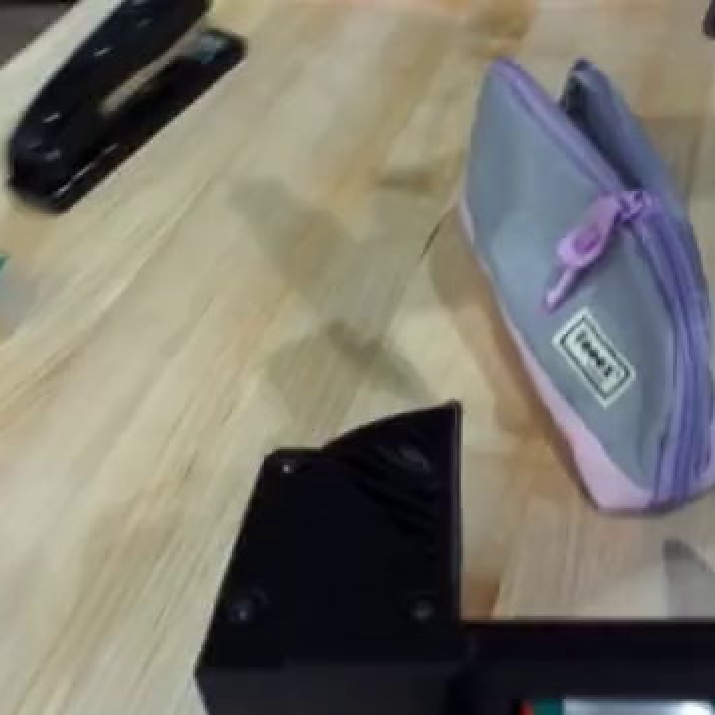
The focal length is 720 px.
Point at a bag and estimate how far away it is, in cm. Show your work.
Pixel: (574, 215)
Edge pixels: (500, 60), (700, 493)
Apparent size = √((700 − 500)² + (493 − 60)²) = 477 px
True size ≈ 21.2 cm
Depth = focal length × true size ÷ apparent size = 720 × 21.2 ÷ 477 = 32.0 cm
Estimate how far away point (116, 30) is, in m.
0.409
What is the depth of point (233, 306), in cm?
37.2
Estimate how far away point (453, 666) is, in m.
0.092
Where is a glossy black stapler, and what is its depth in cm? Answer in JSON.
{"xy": [149, 60], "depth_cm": 42.8}
